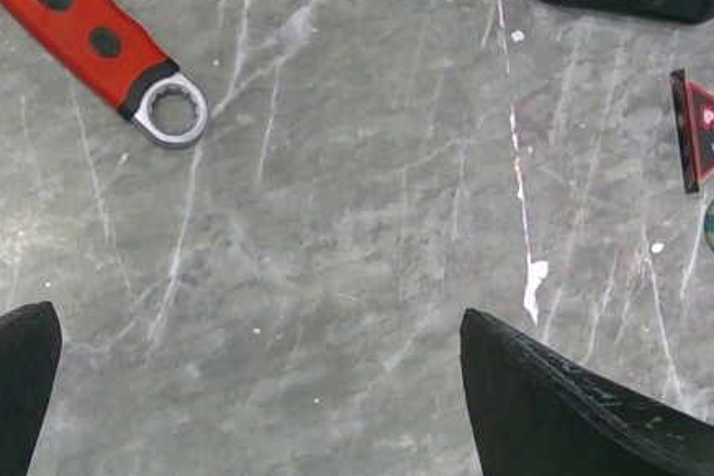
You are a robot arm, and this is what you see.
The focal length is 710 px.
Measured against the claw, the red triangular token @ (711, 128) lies right.
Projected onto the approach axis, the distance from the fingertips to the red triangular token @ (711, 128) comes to 22.4 cm.
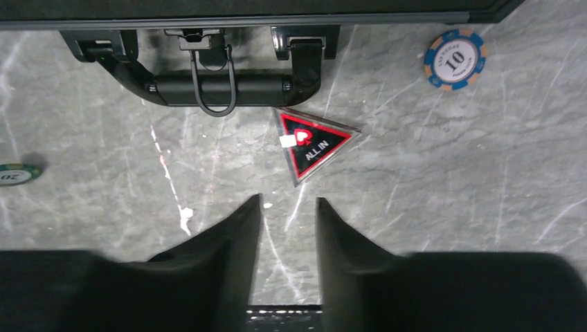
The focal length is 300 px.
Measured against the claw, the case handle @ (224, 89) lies left.
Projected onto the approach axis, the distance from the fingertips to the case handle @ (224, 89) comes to 8.7 cm.
